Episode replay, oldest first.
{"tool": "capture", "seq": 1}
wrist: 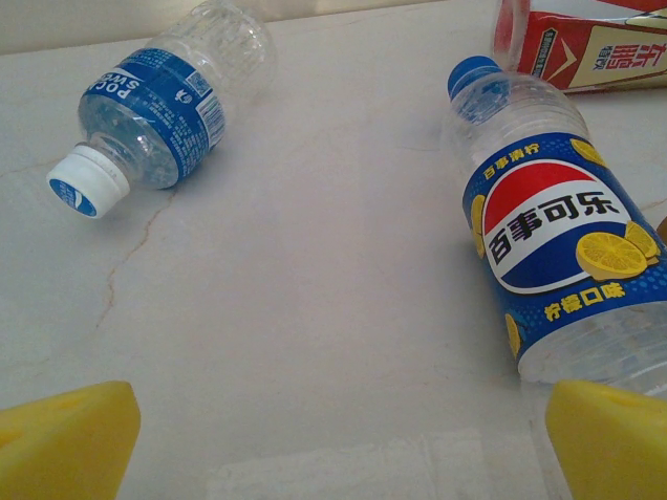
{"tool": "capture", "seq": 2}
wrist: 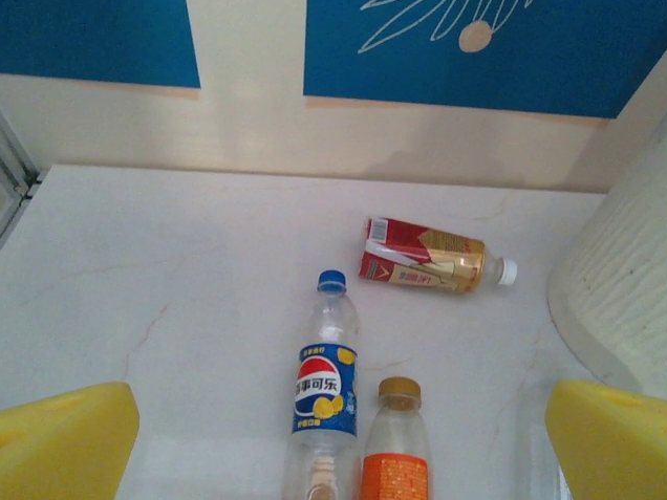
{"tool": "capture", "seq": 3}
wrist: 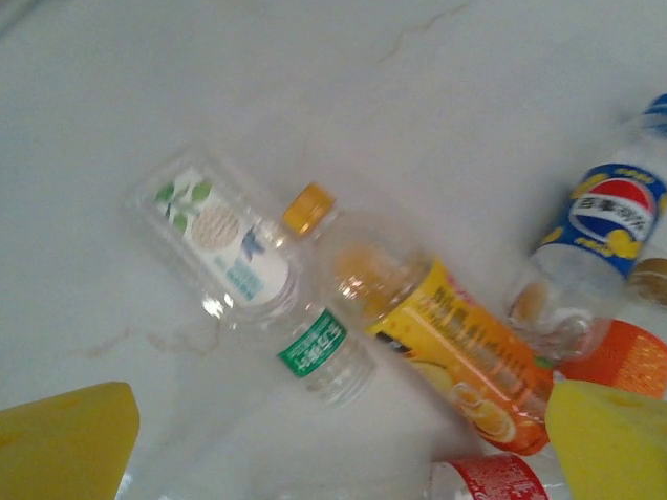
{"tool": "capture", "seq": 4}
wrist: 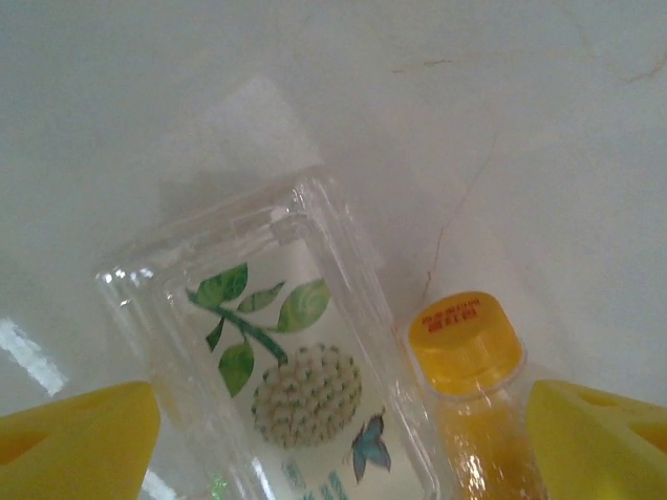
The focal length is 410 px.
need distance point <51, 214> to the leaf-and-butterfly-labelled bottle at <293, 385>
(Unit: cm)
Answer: 8.9cm
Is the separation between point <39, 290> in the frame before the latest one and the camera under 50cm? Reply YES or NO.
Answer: YES
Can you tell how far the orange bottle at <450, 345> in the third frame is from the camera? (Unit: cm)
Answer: 22.7cm
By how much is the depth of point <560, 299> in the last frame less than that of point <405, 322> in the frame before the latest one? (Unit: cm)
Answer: 5.1cm
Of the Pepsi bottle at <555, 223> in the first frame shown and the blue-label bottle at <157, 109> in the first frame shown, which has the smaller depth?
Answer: The Pepsi bottle
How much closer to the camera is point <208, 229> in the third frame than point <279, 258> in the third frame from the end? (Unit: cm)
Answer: 30.2cm
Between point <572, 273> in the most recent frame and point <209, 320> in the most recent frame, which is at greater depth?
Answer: Point <572, 273> in the most recent frame
